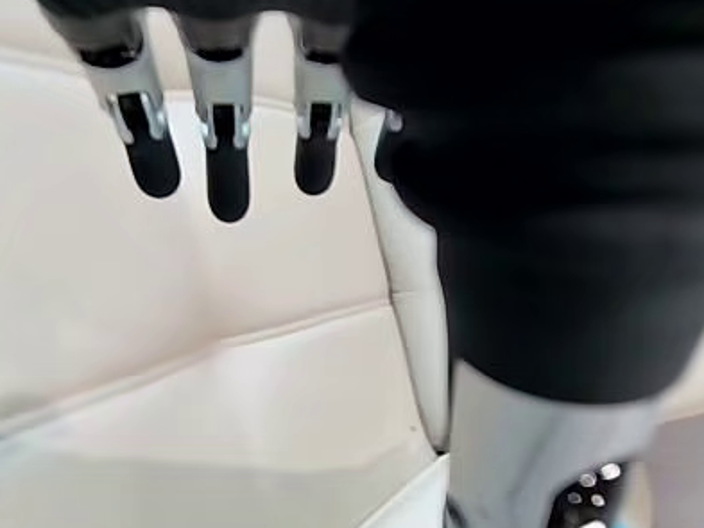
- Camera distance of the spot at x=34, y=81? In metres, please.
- ~0.276 metres.
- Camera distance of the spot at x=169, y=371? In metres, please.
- ~0.313 metres.
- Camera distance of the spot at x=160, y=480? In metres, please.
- ~0.289 metres.
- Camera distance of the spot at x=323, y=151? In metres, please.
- ~0.178 metres.
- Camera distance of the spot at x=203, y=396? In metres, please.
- ~0.335 metres.
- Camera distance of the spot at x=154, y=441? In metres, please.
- ~0.293 metres.
